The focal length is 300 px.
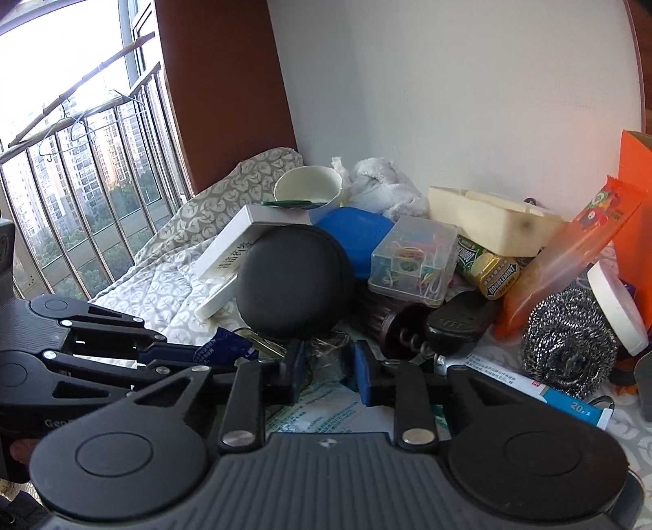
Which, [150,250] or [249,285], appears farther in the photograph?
[150,250]

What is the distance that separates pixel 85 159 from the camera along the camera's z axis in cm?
66.0

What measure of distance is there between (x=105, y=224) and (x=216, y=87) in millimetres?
761

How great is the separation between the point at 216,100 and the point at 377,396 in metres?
0.359

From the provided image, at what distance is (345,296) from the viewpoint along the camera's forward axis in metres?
0.151

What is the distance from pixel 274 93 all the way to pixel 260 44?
79 millimetres

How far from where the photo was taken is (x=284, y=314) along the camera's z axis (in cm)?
14.8

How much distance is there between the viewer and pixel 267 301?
15.4cm

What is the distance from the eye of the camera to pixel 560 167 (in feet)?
0.709

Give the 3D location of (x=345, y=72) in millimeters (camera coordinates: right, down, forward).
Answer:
(22, -245, 305)

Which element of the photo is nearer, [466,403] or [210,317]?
[466,403]

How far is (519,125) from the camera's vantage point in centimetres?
22.4

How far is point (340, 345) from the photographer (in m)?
0.123

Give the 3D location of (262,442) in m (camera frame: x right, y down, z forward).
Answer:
(-0.013, 0.035, 0.054)

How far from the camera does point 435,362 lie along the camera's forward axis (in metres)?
0.131

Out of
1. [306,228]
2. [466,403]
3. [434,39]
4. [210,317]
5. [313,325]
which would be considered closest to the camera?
[466,403]

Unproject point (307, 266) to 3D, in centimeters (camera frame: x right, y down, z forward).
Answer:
(-1.0, -0.4, 15.5)

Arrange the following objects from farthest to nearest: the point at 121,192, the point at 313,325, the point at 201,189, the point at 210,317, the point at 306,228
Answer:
1. the point at 121,192
2. the point at 201,189
3. the point at 210,317
4. the point at 306,228
5. the point at 313,325

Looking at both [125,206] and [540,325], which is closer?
[540,325]

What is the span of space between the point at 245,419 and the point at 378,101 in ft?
1.138

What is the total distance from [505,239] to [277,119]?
34.3cm

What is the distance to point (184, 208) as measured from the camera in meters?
0.321

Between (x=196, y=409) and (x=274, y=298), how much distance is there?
0.091 m
